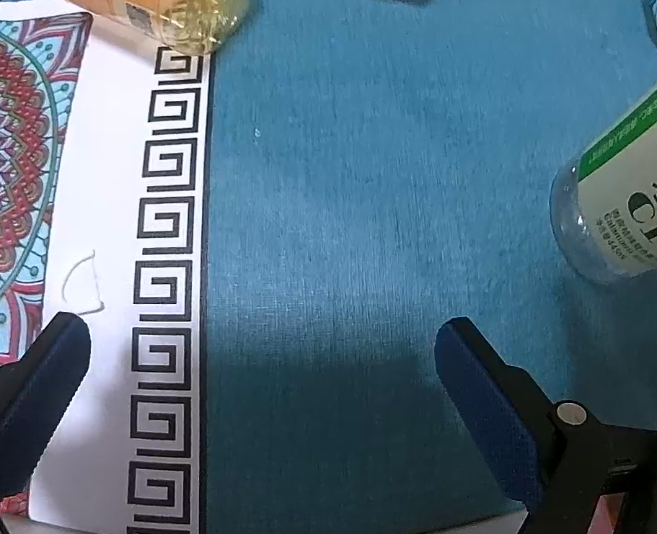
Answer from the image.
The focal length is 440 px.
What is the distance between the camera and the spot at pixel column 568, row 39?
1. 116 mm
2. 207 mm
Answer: 2
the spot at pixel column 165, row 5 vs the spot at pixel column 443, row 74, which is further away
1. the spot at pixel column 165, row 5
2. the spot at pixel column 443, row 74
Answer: 2
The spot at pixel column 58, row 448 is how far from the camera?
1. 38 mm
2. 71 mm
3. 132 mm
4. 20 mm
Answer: 3
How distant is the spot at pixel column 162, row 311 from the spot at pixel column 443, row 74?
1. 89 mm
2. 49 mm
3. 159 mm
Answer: 3
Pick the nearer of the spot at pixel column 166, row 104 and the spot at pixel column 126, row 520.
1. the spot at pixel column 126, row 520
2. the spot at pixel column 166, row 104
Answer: 1
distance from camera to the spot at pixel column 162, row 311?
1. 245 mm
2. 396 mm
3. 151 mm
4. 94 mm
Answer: 3
